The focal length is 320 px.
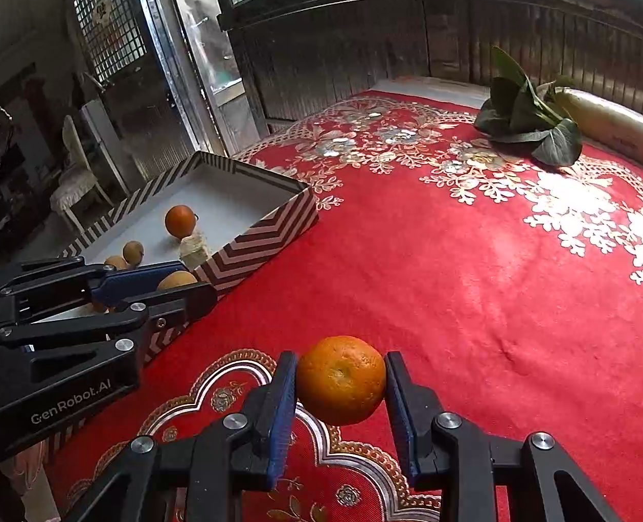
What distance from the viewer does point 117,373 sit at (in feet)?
0.277

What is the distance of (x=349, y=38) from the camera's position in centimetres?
68.5

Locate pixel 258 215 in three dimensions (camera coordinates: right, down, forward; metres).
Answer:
(-0.060, -0.044, 0.295)

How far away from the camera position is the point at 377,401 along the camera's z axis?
104 mm

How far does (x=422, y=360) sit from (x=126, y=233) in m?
0.364

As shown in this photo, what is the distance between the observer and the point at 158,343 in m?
0.200

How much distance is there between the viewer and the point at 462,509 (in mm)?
43

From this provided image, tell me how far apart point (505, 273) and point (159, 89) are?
207.7 centimetres

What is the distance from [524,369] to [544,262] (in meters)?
0.091

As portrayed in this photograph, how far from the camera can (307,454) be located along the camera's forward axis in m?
0.140

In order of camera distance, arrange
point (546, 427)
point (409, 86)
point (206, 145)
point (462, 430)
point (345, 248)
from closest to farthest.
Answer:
point (462, 430), point (546, 427), point (345, 248), point (409, 86), point (206, 145)

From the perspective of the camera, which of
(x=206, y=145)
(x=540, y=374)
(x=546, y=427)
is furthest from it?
(x=206, y=145)

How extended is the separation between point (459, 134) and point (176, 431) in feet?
1.373

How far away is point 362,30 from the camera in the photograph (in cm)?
64.4

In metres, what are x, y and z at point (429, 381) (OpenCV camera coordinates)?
(0.058, 0.065, 0.155)

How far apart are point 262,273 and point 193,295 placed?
0.099 meters

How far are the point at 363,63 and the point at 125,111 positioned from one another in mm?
1923

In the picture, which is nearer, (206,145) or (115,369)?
(115,369)

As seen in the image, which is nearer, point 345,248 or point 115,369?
point 115,369

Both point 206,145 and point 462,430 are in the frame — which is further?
point 206,145

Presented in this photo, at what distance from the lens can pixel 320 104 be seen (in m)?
0.946

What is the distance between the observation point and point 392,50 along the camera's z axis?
2.069 feet

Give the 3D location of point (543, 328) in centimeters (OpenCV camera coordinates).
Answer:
(13.7, 4.0, 15.7)
